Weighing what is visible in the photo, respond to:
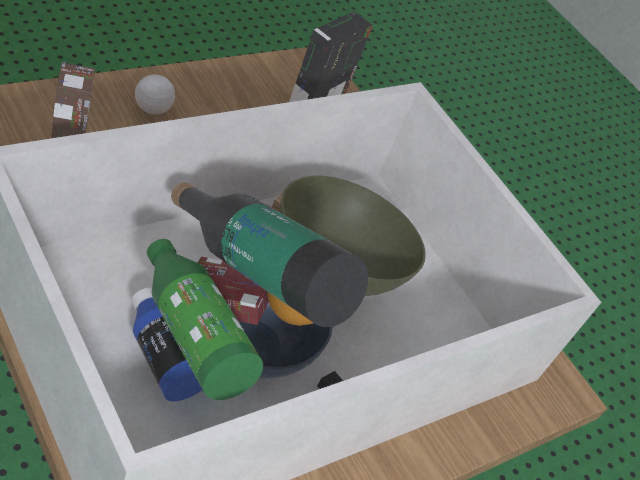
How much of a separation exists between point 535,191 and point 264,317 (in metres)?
2.057

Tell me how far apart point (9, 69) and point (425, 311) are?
6.210 ft

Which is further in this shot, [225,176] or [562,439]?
[562,439]

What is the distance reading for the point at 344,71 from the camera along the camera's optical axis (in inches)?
53.86

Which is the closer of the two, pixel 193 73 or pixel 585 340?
pixel 193 73

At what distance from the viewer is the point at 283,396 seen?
1.087 metres

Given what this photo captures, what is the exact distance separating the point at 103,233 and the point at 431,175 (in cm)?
45.2

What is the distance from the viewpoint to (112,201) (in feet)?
3.712

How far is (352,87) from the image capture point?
152.7cm

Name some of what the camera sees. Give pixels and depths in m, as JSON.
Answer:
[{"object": "ball", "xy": [155, 94], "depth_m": 1.305}, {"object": "bowl", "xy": [358, 227], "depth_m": 1.234}]

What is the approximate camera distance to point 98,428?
831 mm

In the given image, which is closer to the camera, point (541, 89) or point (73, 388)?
point (73, 388)

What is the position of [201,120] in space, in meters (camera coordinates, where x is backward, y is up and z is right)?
(-1.110, 0.143, -0.141)

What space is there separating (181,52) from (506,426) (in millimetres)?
2121

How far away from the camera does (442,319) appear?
1.240 meters

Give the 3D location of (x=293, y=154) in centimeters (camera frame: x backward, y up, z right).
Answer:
(-124.7, 11.5, -3.6)

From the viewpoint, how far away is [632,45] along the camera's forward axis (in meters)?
3.627

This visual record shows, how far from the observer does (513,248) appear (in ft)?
3.892
